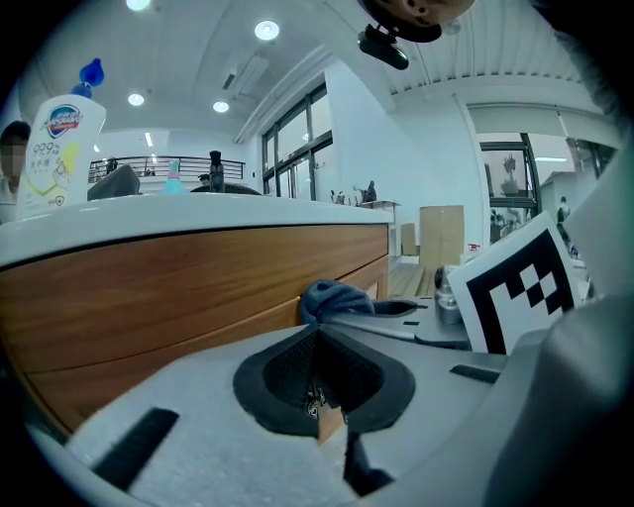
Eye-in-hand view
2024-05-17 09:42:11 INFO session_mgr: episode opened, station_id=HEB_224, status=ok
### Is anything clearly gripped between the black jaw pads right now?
Nothing clearly gripped

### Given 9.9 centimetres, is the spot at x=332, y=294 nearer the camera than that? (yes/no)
No.

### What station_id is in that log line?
HEB_224

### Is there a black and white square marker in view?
Yes, there's a black and white marker on the right side.

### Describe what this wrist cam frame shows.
A fisheye view from a grey gripper with black pads, facing a wood-fronted counter with a white top and bottles on it, in a bright white room with windows and ceiling lights.

